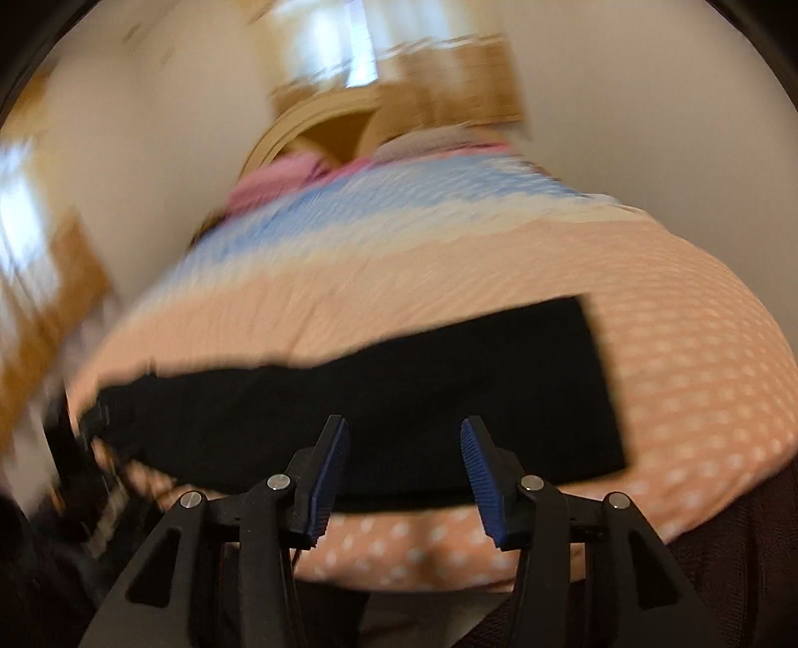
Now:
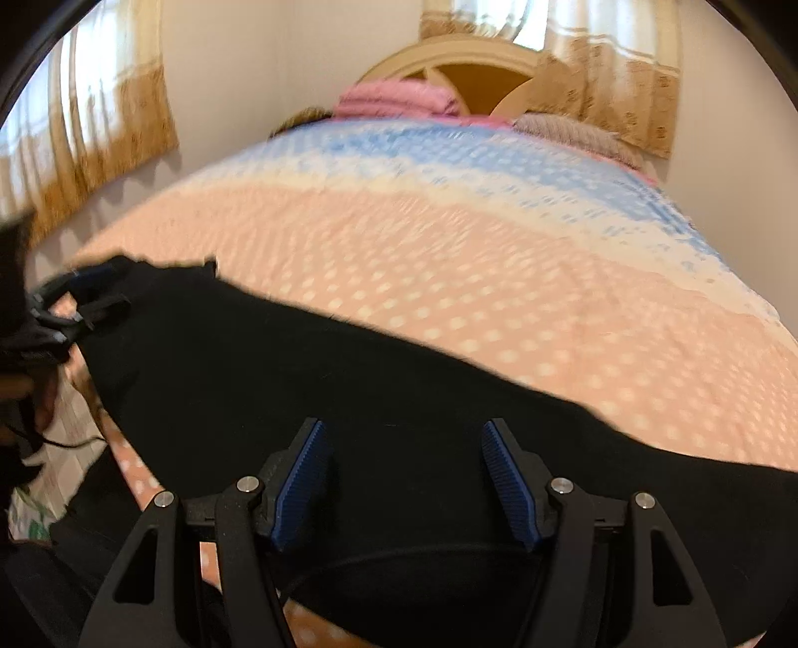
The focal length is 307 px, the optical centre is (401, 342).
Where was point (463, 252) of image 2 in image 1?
[267, 303]
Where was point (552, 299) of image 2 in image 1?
[301, 308]
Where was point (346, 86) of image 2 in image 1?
[232, 182]
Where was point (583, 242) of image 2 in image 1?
[363, 252]
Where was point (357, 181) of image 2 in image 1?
[230, 277]
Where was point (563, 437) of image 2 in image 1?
[263, 371]
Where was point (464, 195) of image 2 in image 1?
[290, 259]
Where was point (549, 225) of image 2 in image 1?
[342, 253]
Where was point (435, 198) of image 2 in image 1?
[270, 271]
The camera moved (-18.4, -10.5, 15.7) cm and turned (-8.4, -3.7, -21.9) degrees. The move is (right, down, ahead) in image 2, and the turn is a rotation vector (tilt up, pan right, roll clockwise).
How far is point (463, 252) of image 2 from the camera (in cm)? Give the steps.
Match in image 1: (267, 303)
Lens distortion: too large to triangulate
Estimated depth ≈ 26.8 cm
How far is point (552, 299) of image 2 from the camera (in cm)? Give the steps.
Match in image 1: (301, 308)
Lens distortion: too large to triangulate
Estimated depth ≈ 21.3 cm
